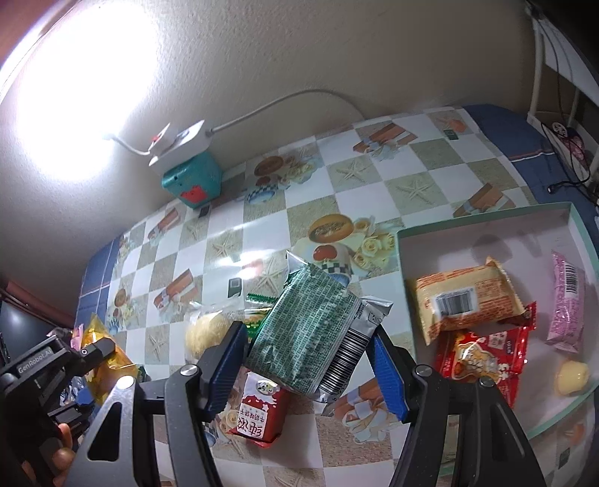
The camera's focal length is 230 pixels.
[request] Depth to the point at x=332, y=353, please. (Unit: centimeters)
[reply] 10.3 centimeters
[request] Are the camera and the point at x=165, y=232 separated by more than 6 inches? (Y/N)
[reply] Y
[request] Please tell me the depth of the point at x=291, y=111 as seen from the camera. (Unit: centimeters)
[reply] 32.0 centimeters
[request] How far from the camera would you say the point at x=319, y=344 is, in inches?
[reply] 4.1 inches
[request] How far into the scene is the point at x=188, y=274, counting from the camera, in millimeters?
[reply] 316 millimeters
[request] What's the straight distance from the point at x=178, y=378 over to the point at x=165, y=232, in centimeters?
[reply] 41.1 centimeters
